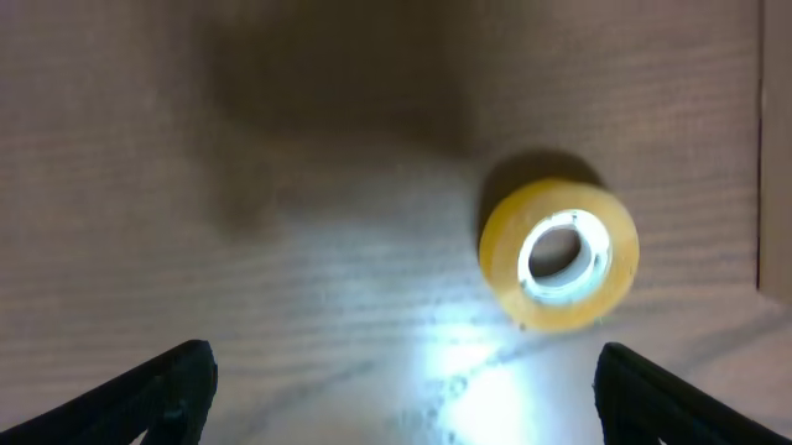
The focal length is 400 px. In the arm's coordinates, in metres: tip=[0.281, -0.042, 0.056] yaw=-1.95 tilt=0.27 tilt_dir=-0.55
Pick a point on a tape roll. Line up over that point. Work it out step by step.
Tape roll: pixel (557, 302)
Spot straight below the gripper: (388, 273)
Offset right in the image ~ 0.064 m
Offset up in the image ~ -0.007 m
Image right, in the arm's axes = (cos(yaw), sin(yaw)) = (cos(-1.95), sin(-1.95)) = (-0.370, -0.929)
Image up, in the arm's axes = (-sin(yaw), cos(yaw)) = (0.929, -0.370)
Move = offset right * image right + offset up * image up = 0.064 * (-0.370, -0.929) + (-0.007) * (0.929, -0.370) = (-0.030, -0.057) m
Target = tip + move = (0.281, -0.042) + (-0.030, -0.057) = (0.251, -0.099) m
Length of the move = sqrt((-0.030)**2 + (-0.057)**2) = 0.064 m
Lined up before the move (within 0.02 m)? 0.064 >= 0.02, so no
